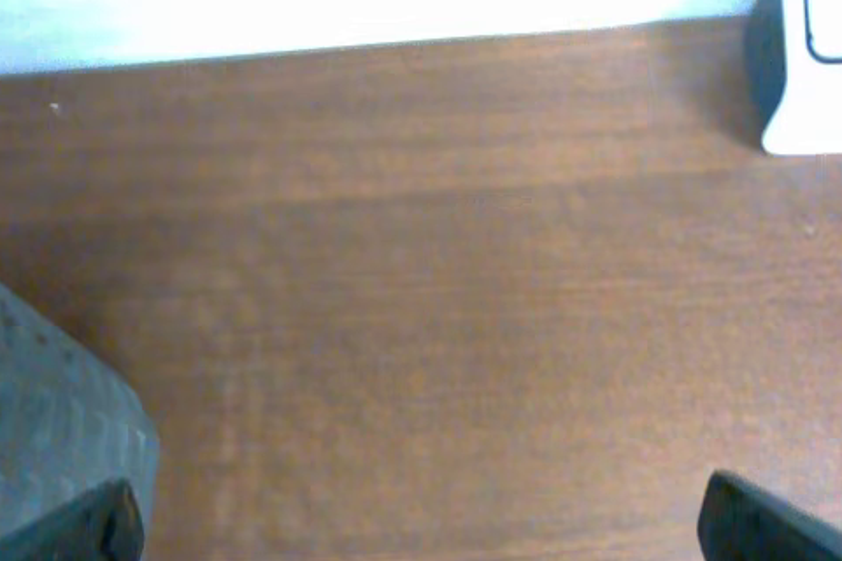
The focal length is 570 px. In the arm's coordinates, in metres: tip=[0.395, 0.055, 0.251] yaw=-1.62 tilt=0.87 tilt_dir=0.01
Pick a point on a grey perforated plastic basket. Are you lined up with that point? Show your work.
Grey perforated plastic basket: pixel (4, 419)
Where the gripper would land, going straight down: (451, 541)
Gap right in the image ≈ -0.159 m
Gap up in the image ≈ 0.035 m
Image right, in the arm's axes = (cos(yaw), sin(yaw)) = (cos(-1.62), sin(-1.62)) = (-0.049, -0.999)
Image up, in the arm's axes = (-sin(yaw), cos(yaw)) = (0.999, -0.049)
Move = gap right × image right + gap up × image up = -0.159 × (-0.049, -0.999) + 0.035 × (0.999, -0.049) = (0.043, 0.157) m
New position = tip + move = (0.395, 0.055) + (0.043, 0.157) = (0.438, 0.212) m
Length of the move = √(0.043² + 0.157²) = 0.163 m
Lined up (within 0.02 m)? 0.163 ≥ 0.02, so no
